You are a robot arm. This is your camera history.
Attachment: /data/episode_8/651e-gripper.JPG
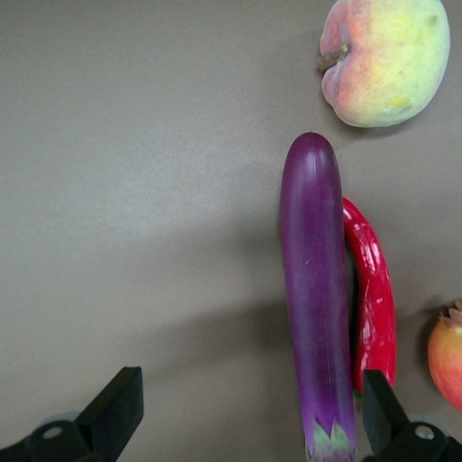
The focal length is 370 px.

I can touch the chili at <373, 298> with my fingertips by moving 2.9 inches to the right, 0.5 inches up and 3.4 inches forward.
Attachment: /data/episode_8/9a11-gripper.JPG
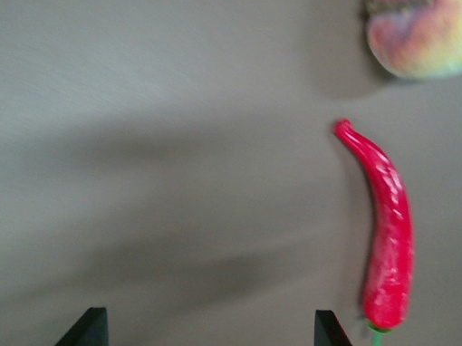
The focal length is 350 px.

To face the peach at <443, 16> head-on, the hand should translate 4.8 inches to the right and 5.8 inches up.
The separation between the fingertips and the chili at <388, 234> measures 6.0 inches.
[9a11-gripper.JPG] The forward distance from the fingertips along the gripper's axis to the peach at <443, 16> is 1.3 inches.
